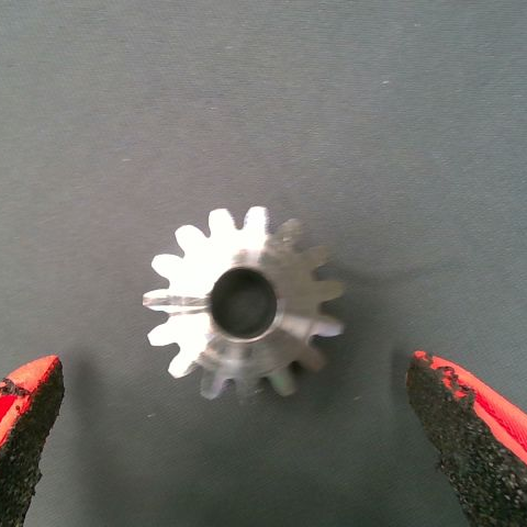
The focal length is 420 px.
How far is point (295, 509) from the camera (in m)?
0.112
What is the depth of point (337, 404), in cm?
11.3
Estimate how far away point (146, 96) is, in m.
0.119
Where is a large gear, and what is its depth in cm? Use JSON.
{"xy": [243, 299], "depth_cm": 11.0}
